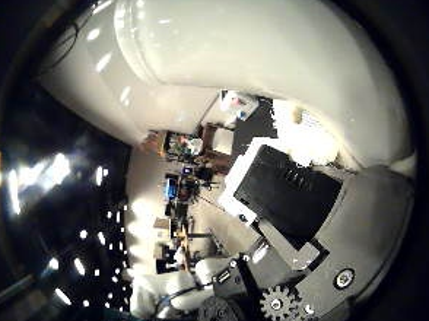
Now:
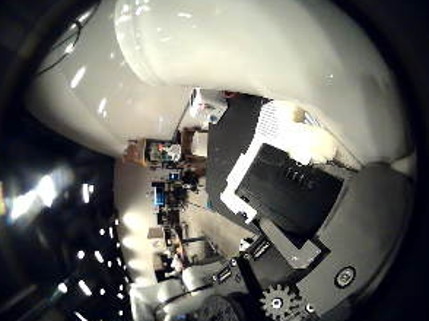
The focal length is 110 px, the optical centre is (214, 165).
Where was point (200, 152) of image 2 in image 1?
[221, 148]
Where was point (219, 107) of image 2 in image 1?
[249, 103]
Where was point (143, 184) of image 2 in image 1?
[157, 175]
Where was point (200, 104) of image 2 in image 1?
[233, 98]
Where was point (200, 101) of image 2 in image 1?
[233, 95]
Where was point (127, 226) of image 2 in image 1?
[135, 213]
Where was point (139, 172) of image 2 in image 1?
[156, 162]
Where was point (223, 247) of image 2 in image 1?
[229, 246]
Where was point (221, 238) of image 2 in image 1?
[227, 237]
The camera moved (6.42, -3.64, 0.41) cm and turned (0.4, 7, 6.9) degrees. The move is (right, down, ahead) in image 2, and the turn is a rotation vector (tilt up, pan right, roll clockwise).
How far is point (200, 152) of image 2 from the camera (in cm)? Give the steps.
Match in image 1: (221, 148)
Lens distortion: small
Corrected for the turn = (221, 148) rotated by (-0.4, -7, -6.9) degrees = (206, 149)
Disparity in x = 206 - 200 = 6 px, too small to triangulate
Depth ≈ 129.9 cm
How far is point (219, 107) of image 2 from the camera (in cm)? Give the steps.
Match in image 1: (249, 103)
Lens distortion: too large to triangulate
Depth ≈ 58.4 cm
